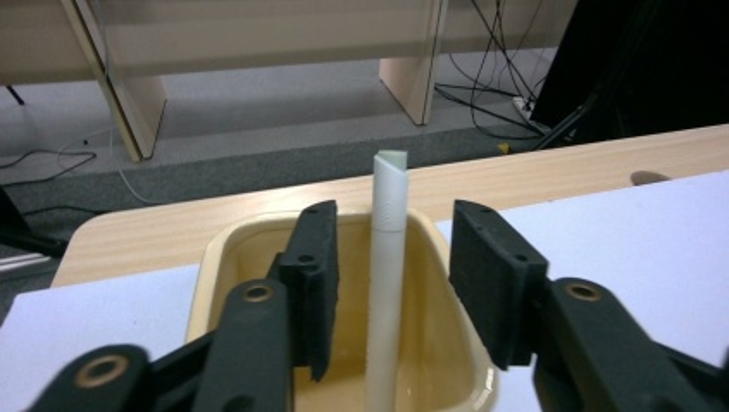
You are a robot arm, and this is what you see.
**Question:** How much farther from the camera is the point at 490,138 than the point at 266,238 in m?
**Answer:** 1.54 m

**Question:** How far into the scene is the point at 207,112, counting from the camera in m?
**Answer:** 1.82 m

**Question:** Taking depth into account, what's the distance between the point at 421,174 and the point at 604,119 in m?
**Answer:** 1.19 m

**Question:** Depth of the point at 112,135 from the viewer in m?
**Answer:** 1.65 m

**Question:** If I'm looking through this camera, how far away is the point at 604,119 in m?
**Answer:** 1.27 m

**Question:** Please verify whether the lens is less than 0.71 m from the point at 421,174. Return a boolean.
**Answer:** true

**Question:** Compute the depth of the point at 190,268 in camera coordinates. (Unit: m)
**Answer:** 0.26 m

